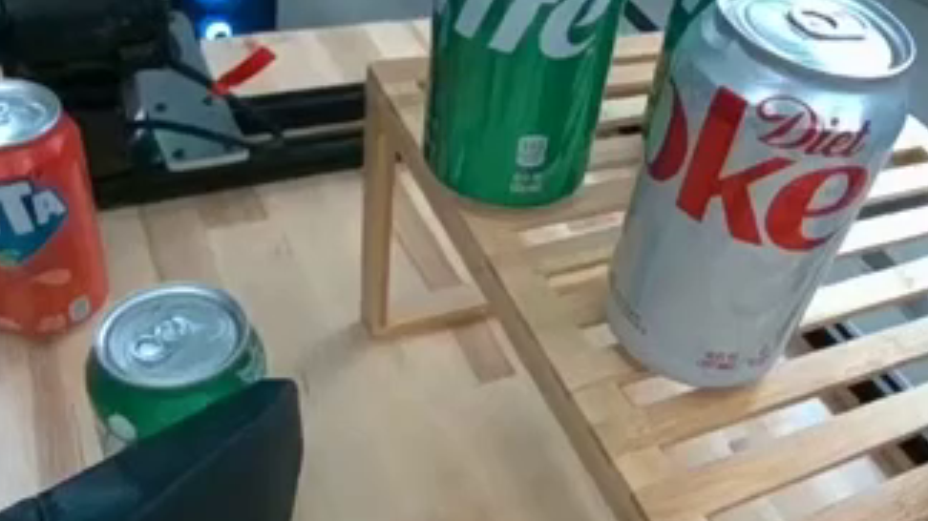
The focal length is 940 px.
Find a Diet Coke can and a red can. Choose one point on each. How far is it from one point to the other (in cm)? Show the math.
Diet Coke can: pixel (774, 133), depth ≈ 23.4 cm
Red can: pixel (4, 138), depth ≈ 41.3 cm
Difference in the image plane ≈ 30.4 cm
Depth difference = 41.3 − 23.4 = 17.9 cm
Total distance = √(difference in the image plane² + depth difference²) = √(30.4² + 17.9²) = 35.3 cm
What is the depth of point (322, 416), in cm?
47.9
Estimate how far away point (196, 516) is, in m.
0.08
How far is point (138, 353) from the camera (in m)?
0.34
